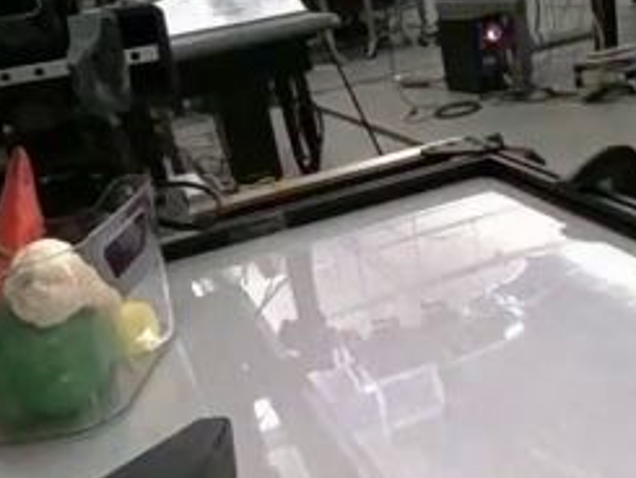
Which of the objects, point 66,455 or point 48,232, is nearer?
point 66,455

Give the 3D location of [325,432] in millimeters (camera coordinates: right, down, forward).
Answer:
(4, 101, 431)

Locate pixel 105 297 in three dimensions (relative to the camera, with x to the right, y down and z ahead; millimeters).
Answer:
(-121, 35, 491)

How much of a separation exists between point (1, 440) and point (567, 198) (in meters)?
0.455

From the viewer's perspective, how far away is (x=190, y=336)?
58.3 centimetres

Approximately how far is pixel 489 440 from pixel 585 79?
17.545 ft

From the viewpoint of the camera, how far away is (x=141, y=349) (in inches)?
21.09

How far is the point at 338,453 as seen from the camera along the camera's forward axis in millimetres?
411

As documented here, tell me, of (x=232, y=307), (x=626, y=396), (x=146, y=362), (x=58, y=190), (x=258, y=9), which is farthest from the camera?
(x=258, y=9)

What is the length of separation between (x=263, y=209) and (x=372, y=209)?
10.9cm

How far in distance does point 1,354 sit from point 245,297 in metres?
0.205

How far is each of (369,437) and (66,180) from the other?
376 millimetres

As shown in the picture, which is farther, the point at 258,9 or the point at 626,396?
the point at 258,9

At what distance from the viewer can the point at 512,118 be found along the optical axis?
197.14 inches

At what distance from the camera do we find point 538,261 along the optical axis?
0.586 m

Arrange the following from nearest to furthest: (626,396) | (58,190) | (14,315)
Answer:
(626,396) → (14,315) → (58,190)

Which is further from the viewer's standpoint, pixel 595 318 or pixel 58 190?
pixel 58 190

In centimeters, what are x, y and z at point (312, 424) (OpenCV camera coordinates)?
(-0.2, 9.9, 44.3)

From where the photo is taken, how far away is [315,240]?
0.722 meters

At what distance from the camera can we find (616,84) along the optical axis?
5182 mm

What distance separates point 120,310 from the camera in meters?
0.511

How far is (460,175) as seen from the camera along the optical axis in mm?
814

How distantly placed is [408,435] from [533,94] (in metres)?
5.192
